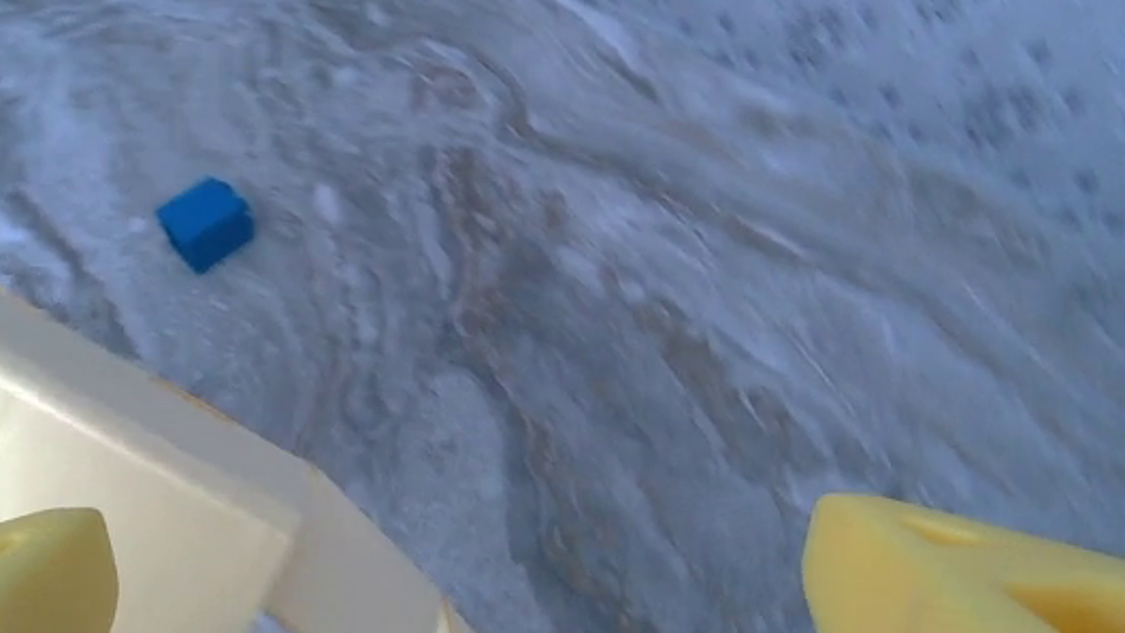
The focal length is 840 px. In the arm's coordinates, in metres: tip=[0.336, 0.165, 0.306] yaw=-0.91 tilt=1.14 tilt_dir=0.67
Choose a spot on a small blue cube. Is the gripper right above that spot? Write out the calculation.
Small blue cube: pixel (205, 224)
Where the gripper would land: below the image
Error right in the image ~ -0.139 m
Error up in the image ~ 0.264 m
Image right, in the arm's axes = (cos(yaw), sin(yaw)) = (cos(-0.91), sin(-0.91)) = (0.614, -0.790)
Image up, in the arm's axes = (-sin(yaw), cos(yaw)) = (0.790, 0.614)
Move = error right * image right + error up * image up = -0.139 * (0.614, -0.790) + 0.264 * (0.790, 0.614) = (0.123, 0.272) m
Goal = tip + move = (0.336, 0.165) + (0.123, 0.272) = (0.459, 0.437) m
Distance to move = sqrt(0.123**2 + 0.272**2) = 0.299 m
Lined up (within 0.02 m)? 0.299 >= 0.02, so no
